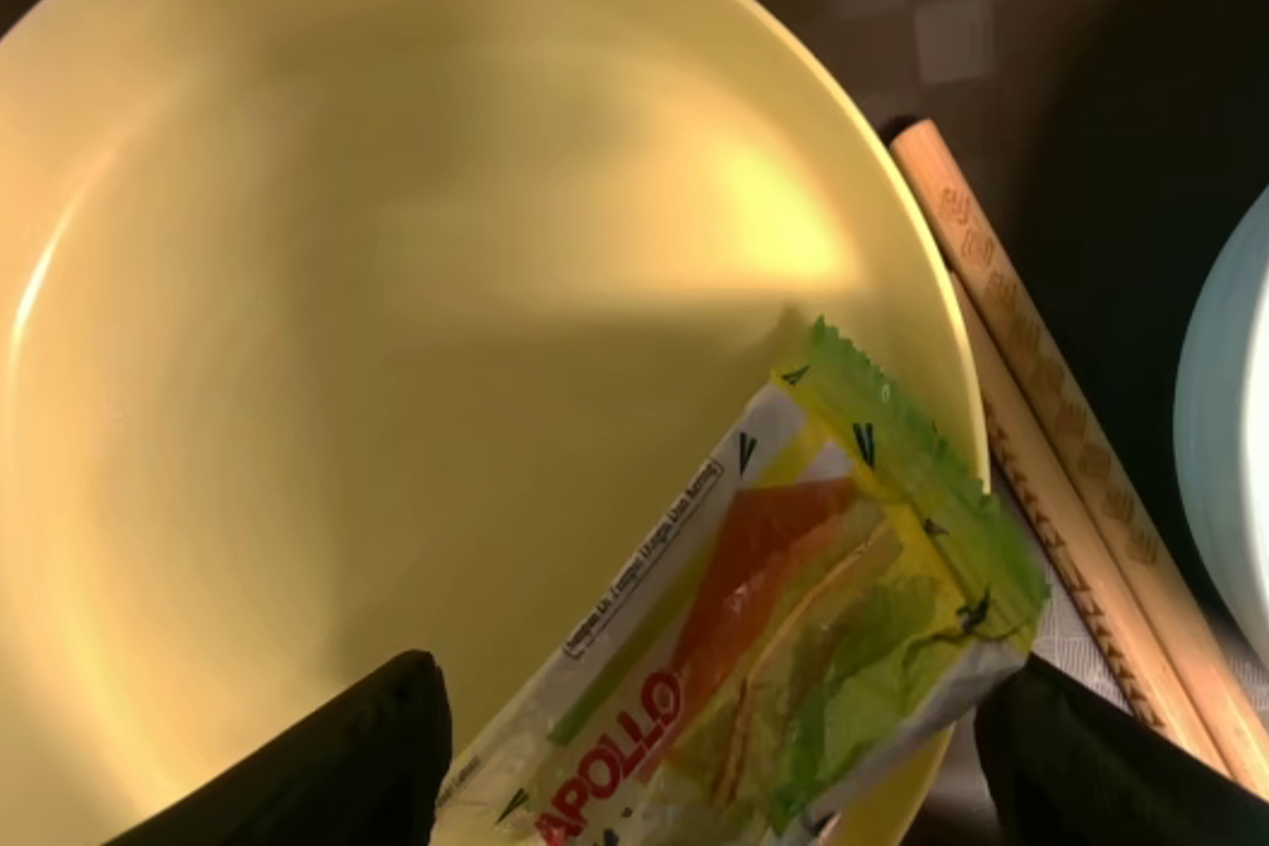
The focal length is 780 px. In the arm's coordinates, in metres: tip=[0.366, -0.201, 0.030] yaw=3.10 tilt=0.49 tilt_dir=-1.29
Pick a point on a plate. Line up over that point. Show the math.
Plate: pixel (392, 243)
Spot straight below the gripper: (713, 661)
Gap right in the image ~ -0.061 m
Gap up in the image ~ 0.064 m
Image right, in the arm's axes = (cos(yaw), sin(yaw)) = (cos(3.10), sin(3.10)) = (-0.999, 0.042)
Image up, in the arm's axes = (-sin(yaw), cos(yaw)) = (-0.042, -0.999)
Move = gap right * image right + gap up * image up = -0.061 * (-0.999, 0.042) + 0.064 * (-0.042, -0.999) = (0.058, -0.066) m
Target = tip + move = (0.366, -0.201) + (0.058, -0.066) = (0.424, -0.267) m
Distance to move = sqrt(0.058**2 + (-0.066)**2) = 0.088 m
Lined up already (within 0.02 m)? 0.088 >= 0.02, so no
